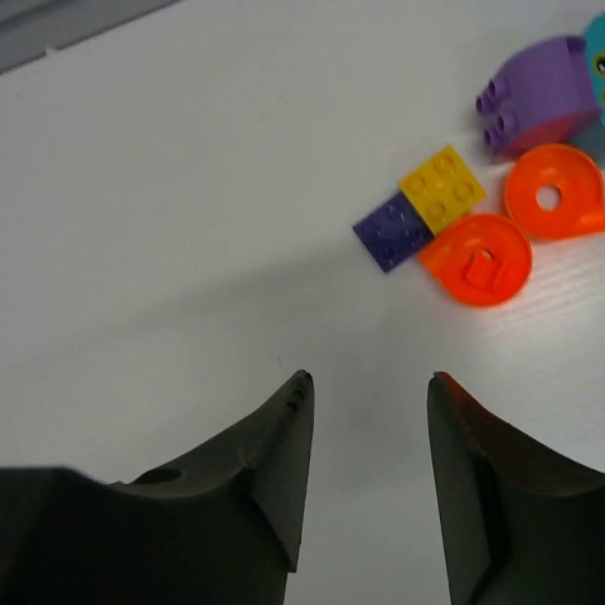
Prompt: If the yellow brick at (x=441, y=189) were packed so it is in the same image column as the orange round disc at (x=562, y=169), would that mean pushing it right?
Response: yes

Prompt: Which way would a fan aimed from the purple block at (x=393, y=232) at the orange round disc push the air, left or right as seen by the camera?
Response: right

